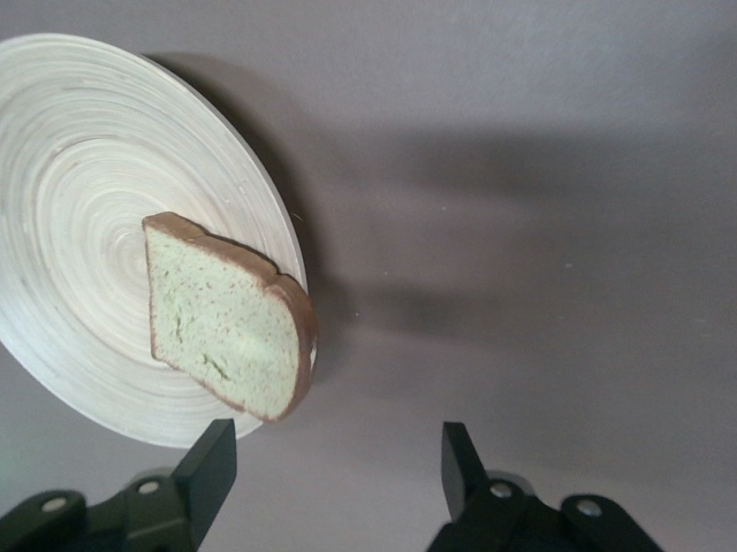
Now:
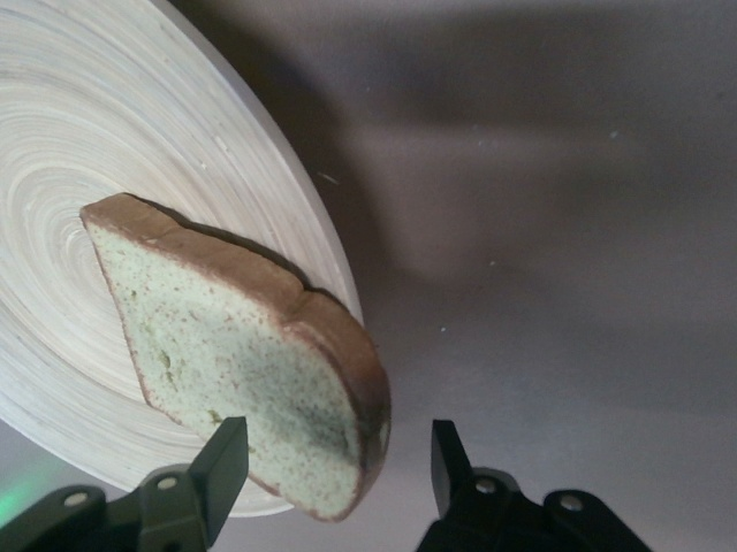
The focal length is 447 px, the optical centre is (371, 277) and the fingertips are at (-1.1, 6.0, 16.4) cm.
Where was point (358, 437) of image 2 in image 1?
[298, 353]
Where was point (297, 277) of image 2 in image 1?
[274, 266]
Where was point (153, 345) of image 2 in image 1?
[171, 310]
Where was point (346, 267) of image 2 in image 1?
[301, 261]
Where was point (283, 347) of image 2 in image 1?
[262, 301]
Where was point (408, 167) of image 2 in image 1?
[342, 215]
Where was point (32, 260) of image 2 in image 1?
[86, 251]
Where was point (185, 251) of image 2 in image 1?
[212, 246]
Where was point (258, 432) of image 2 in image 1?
[237, 362]
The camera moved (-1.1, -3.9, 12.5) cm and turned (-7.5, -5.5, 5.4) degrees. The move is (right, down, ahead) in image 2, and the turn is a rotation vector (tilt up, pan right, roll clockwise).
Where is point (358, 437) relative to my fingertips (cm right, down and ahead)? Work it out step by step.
Match in image 1: (298, 353)
Lens distortion: small
Corrected for the turn = (298, 353) rotated by (7.5, 5.5, -5.4) degrees = (347, 298)
Disparity in y = 298 - 437 = -139 px
Pixels from centre = 298 - 277 = 21 px
Depth = (focal length * move down - pixels from centre * move ahead) / disparity = (447 * (-3.9) - 21 * 12.5) / (-139) = (-1743.3 - 262.5) / (-139) = -2005.8 / (-139) = 14.4 cm
Right of the camera = (x - centre x) * depth / focal length = (358 - 371) * 14.4 / 447 = -0.4 cm
Down from the camera = (y - centre y) * depth / focal length = (437 - 277) * 14.4 / 447 = 5.2 cm
Offset = (right, down, depth) - fingertips = (-0.4, 5.2, 14.4) - (-1.1, 6.0, 16.4) = (0.7, -0.8, -2.0) cm
Between the fingers? maybe
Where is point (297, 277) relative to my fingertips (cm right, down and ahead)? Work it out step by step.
Match in image 1: (274, 266)
Lens distortion: small
Corrected for the turn = (274, 266) rotated by (7.5, 5.5, -5.4) degrees = (314, 215)
Disparity in y = 215 - 277 = -62 px
Pixels from centre = 215 - 277 = -62 px
Depth = (focal length * move down - pixels from centre * move ahead) / disparity = (447 * (-3.9) - (-62) * 12.5) / (-62) = (-1743.3 - (-775)) / (-62) = -968.3 / (-62) = 15.6 cm
Right of the camera = (x - centre x) * depth / focal length = (297 - 371) * 15.6 / 447 = -2.6 cm
Down from the camera = (y - centre y) * depth / focal length = (277 - 277) * 15.6 / 447 = 0.0 cm
Offset = (right, down, depth) - fingertips = (-2.6, 0.0, 15.6) - (-1.1, 6.0, 16.4) = (-1.5, -6.0, -0.8) cm
Between the fingers? no
